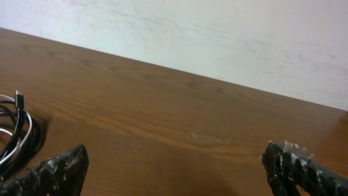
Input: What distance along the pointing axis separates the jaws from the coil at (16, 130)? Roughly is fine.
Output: Approximately 0.12 metres.
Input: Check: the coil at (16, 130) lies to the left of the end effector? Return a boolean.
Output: True
